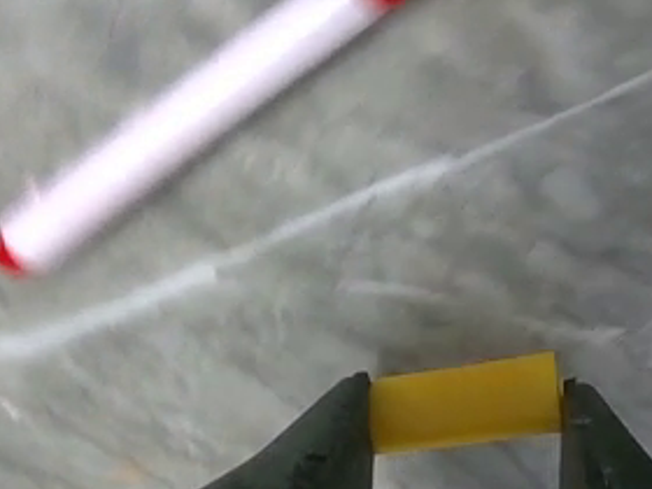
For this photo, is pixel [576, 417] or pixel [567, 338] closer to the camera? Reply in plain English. Pixel [576, 417] is closer to the camera.
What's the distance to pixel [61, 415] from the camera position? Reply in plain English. The depth is 0.172 meters.
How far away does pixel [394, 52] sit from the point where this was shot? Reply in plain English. Approximately 0.132 meters.
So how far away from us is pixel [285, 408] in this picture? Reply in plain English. Roughly 0.163 meters from the viewpoint.
